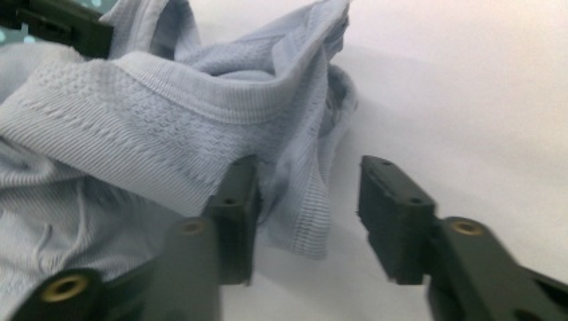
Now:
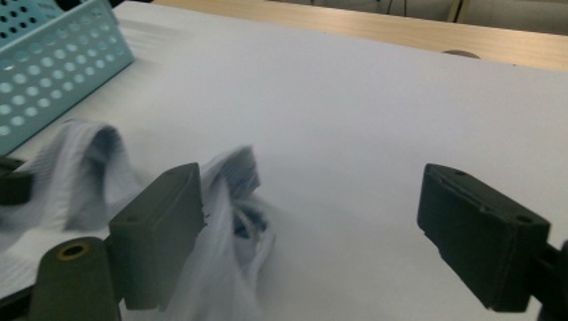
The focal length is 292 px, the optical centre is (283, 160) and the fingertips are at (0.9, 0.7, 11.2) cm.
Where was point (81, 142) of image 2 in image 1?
[156, 3]
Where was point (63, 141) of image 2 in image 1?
[140, 1]
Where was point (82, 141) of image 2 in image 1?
[157, 2]
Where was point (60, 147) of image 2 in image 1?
[138, 5]
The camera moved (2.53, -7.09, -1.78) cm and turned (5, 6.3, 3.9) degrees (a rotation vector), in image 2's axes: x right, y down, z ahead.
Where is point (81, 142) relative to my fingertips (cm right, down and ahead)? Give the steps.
Same point in image 1: (156, 3)
Lens distortion: small
Corrected for the turn = (156, 3) rotated by (-5, -6.3, -3.9) degrees = (112, 37)
Shift in y = 37 - 142 = -105 px
Pixels from centre = 37 - 160 = -123 px
Depth = (focal length * move down - pixels from centre * move ahead) / shift = (292 * (-7.09) - (-123) * (-1.78)) / (-105) = (-2070.28 - 218.94) / (-105) = -2289.22 / (-105) = 21.8 cm
Right of the camera ≈ -15.3 cm
Down from the camera ≈ -1.3 cm
From the fingertips = (right, down, depth) - fingertips = (-15.3, -1.3, 21.8) - (0.9, 0.7, 11.2) = (-16.2, -2.0, 10.6) cm
If I closed now, would that point be between the fingertips? no
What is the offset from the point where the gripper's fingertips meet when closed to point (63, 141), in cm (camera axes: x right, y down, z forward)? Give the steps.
Same point in image 1: (140, 1)
Lens distortion: small
Corrected for the turn = (140, 1) rotated by (-5, -6.3, -3.9) degrees = (95, 35)
Shift in y = 35 - 141 = -106 px
Pixels from centre = 35 - 160 = -125 px
Depth = (focal length * move down - pixels from centre * move ahead) / shift = (292 * (-7.09) - (-125) * (-1.78)) / (-106) = (-2070.28 - 222.5) / (-106) = -2292.78 / (-106) = 21.6 cm
Right of the camera = (x - centre x) * depth / focal length = (63 - 283) * 21.6 / 292 = -16.3 cm
Down from the camera = (y - centre y) * depth / focal length = (141 - 160) * 21.6 / 292 = -1.4 cm
From the fingertips = (right, down, depth) - fingertips = (-16.3, -1.4, 21.6) - (0.9, 0.7, 11.2) = (-17.2, -2.1, 10.4) cm
If I closed now, would that point be between the fingertips? no
